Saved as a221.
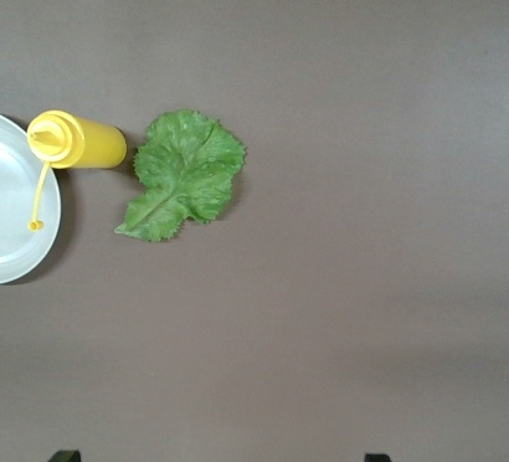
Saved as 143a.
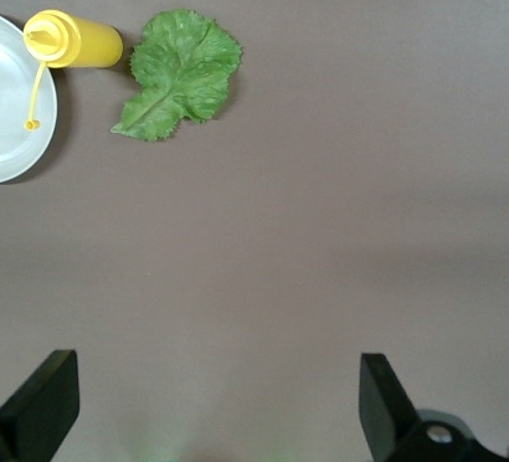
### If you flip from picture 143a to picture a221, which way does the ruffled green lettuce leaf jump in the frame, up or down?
down

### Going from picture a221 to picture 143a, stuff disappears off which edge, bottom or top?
top

